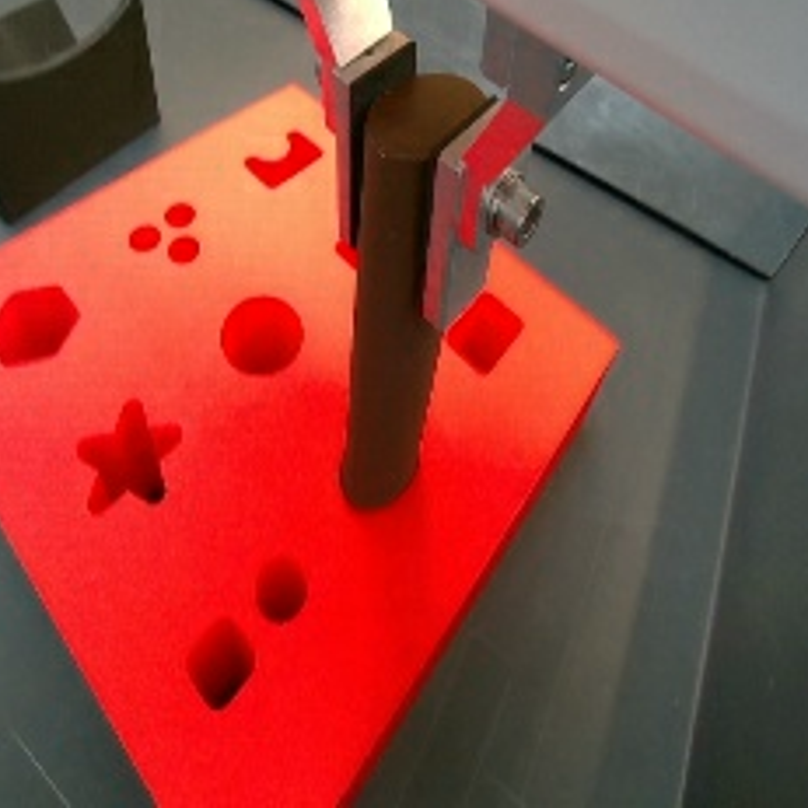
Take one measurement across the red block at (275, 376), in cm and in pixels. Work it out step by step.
Real size ≈ 23.1 cm
Endpoints: (155, 163), (435, 660)
Apparent size = √((435 - 155)² + (660 - 163)²) = 570 px
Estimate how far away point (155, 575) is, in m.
0.18
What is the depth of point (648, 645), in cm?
23.9
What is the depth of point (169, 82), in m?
0.42
